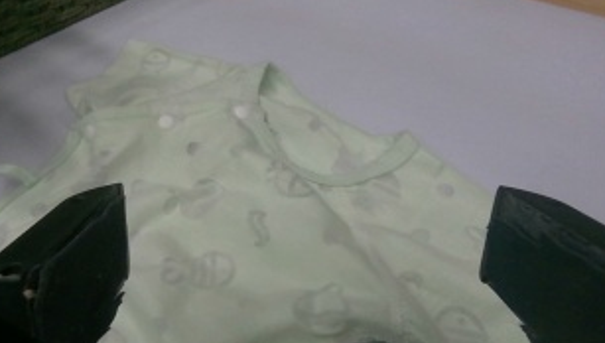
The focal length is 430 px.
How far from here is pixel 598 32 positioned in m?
0.34

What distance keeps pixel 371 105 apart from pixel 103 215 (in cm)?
22.5

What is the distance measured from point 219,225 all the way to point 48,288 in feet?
0.47

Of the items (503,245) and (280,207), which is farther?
(280,207)

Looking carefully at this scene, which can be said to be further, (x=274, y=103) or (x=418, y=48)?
(x=418, y=48)

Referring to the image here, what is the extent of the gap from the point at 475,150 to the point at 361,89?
0.08m

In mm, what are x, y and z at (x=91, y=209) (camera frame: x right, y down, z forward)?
(-39, 7, 76)

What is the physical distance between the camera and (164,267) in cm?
18.7

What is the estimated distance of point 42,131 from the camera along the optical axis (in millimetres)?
265

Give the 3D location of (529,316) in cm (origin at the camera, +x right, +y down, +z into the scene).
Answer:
(4.2, 2.7, 8.3)

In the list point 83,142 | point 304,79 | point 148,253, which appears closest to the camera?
point 148,253

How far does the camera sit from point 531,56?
1.042ft

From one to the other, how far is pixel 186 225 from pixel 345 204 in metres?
0.08

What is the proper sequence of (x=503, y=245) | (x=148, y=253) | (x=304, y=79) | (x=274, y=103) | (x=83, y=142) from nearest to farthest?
(x=503, y=245) < (x=148, y=253) < (x=83, y=142) < (x=274, y=103) < (x=304, y=79)

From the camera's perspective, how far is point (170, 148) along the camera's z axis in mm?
238

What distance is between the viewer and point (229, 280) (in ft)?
0.61

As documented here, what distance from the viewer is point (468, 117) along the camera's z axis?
0.892 feet

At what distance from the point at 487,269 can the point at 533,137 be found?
0.638 ft

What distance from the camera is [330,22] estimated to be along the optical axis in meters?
0.35

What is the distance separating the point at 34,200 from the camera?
225mm

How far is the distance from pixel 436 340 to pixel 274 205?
8.7 centimetres

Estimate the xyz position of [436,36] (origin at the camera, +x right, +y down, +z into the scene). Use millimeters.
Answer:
(100, -102, 338)
